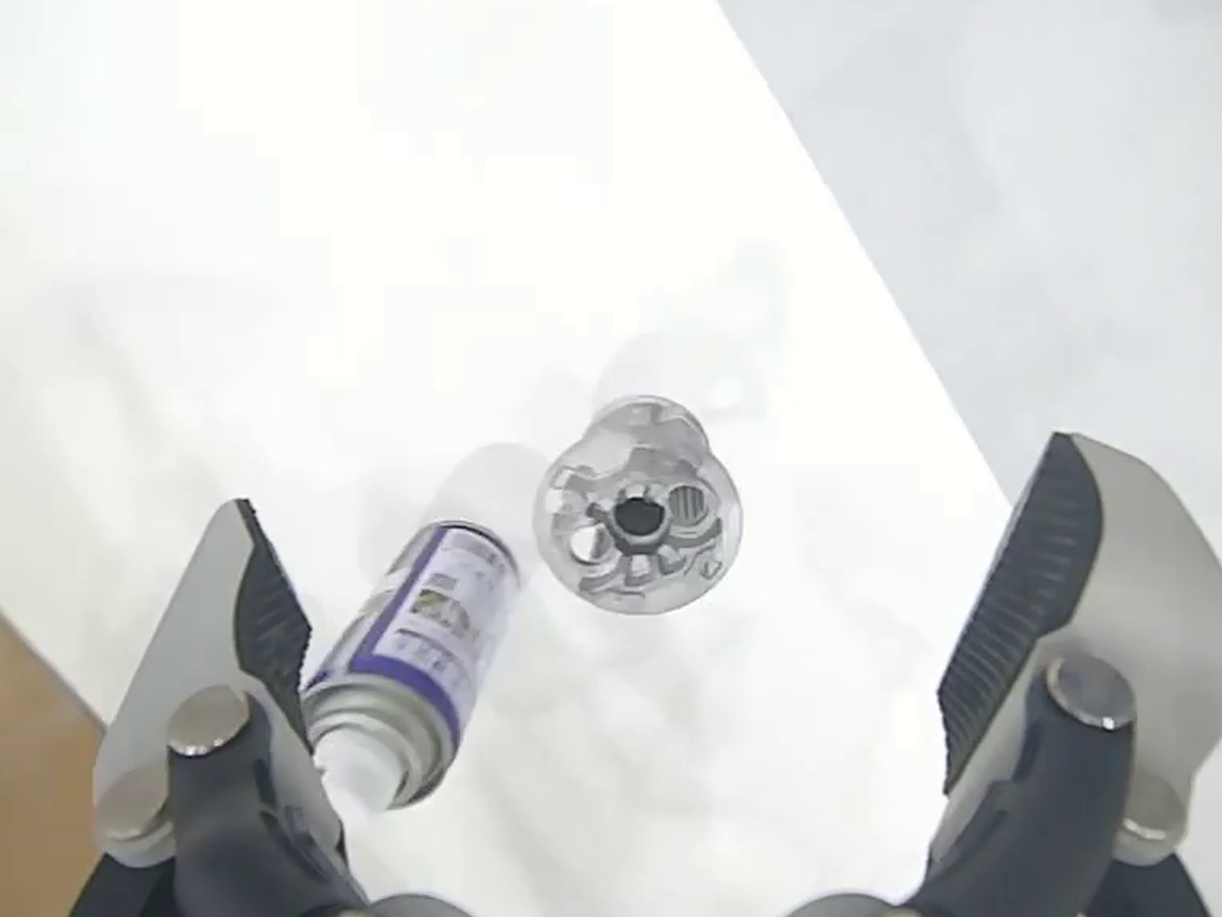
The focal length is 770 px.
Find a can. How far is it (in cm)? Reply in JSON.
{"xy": [419, 633], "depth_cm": 20.3}
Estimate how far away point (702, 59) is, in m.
0.22
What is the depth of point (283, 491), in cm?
27.3
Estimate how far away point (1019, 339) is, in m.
0.86
